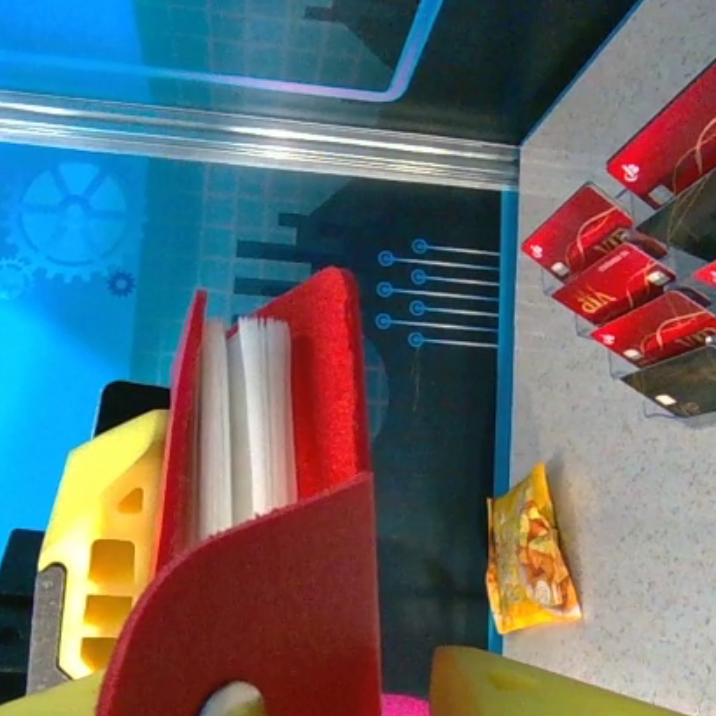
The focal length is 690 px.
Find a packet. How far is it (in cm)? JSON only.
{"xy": [534, 569], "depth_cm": 57.7}
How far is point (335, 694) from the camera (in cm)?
7.5
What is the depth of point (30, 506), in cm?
72.7
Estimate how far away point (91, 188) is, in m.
0.766
